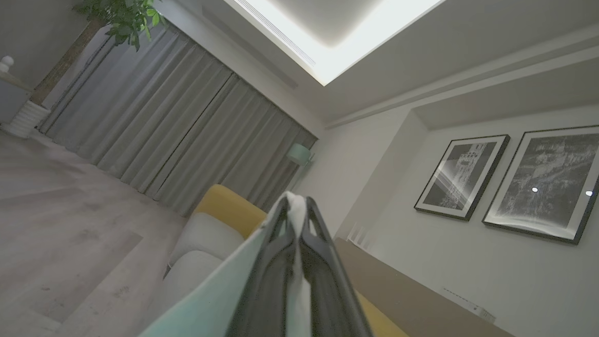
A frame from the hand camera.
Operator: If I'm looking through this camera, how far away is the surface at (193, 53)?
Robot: approximately 134.4 in
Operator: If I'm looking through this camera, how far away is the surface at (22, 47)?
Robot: approximately 80.9 in
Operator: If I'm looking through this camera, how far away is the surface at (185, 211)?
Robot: approximately 131.5 in
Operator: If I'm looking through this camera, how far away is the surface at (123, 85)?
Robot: approximately 123.1 in
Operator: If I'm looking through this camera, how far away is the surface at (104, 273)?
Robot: approximately 50.5 in
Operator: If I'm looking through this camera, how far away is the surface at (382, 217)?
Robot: approximately 81.1 in
